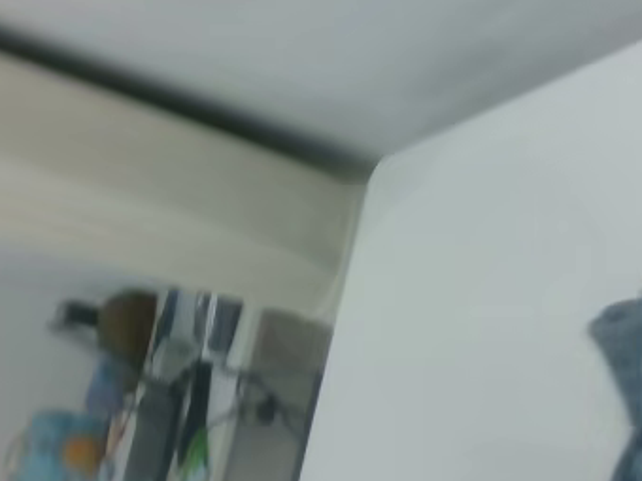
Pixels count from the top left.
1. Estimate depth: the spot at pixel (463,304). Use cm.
about 69.2 cm
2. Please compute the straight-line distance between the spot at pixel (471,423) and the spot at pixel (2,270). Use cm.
about 208.9 cm
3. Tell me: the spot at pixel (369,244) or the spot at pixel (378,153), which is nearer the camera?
the spot at pixel (369,244)
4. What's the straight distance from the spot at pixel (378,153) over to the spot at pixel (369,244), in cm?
about 16.7 cm
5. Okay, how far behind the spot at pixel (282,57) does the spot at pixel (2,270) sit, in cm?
about 172.6 cm
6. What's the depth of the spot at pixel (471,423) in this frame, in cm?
about 64.3 cm
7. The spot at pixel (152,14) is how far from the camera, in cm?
about 82.6 cm
